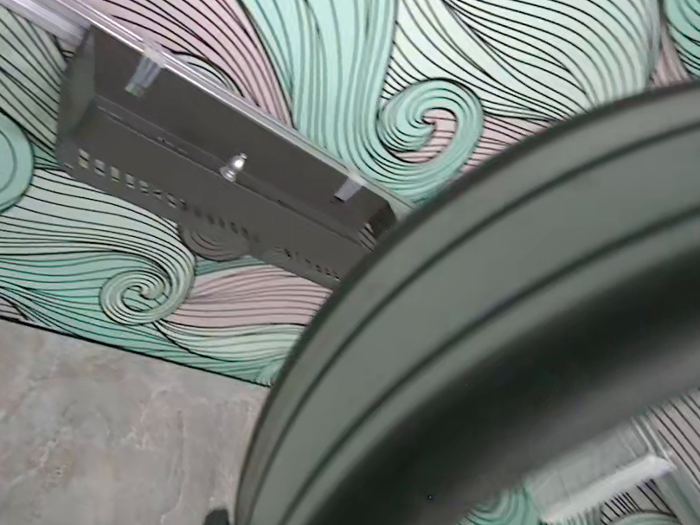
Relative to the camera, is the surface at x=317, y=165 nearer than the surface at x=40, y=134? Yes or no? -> no
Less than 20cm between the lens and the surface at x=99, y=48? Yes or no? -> no
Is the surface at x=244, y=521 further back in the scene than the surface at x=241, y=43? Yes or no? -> no
